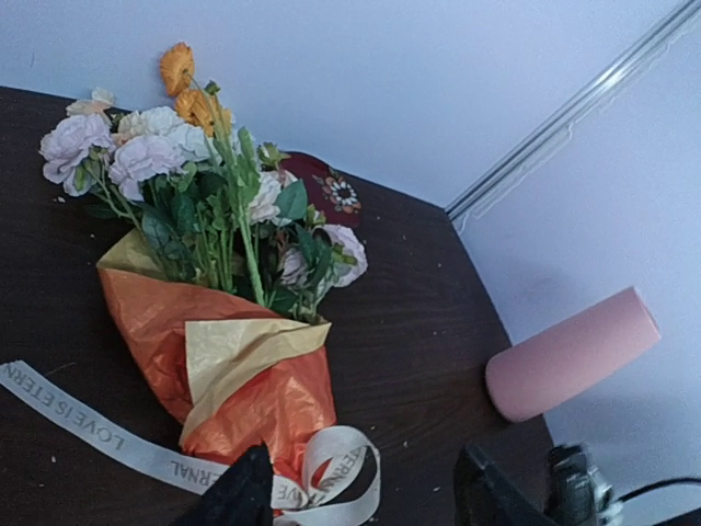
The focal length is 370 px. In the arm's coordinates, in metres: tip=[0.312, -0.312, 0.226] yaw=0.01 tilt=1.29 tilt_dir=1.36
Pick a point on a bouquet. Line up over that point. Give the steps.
Bouquet: pixel (222, 273)
Where the gripper would land: (190, 509)
Error right in the picture ≈ -0.029 m (measured parallel to the ground, though from here the point appears right of the landing spot)
Error up in the picture ≈ 0.211 m
Picture right, in the arm's axes = (cos(yaw), sin(yaw)) = (cos(0.01), sin(0.01)) = (1.000, 0.010)
Picture up, in the arm's axes = (-sin(yaw), cos(yaw)) = (-0.010, 1.000)
Move = error right * picture right + error up * picture up = -0.029 * (1.000, 0.010) + 0.211 * (-0.010, 1.000) = (-0.031, 0.211) m
Target = tip + move = (0.312, -0.312) + (-0.031, 0.211) = (0.281, -0.101) m
Length of the move = sqrt((-0.031)^2 + 0.211^2) = 0.213 m
Lined up before the move (within 0.02 m)? 0.213 >= 0.02, so no
